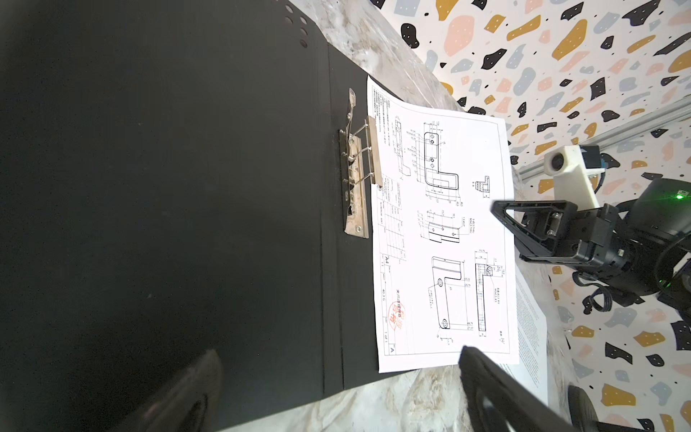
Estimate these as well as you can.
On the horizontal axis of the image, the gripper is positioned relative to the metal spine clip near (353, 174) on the left.
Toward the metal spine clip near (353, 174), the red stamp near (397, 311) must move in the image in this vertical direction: up.
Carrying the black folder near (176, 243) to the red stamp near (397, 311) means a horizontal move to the right in the frame.
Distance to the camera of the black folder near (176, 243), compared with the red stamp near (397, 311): closer.
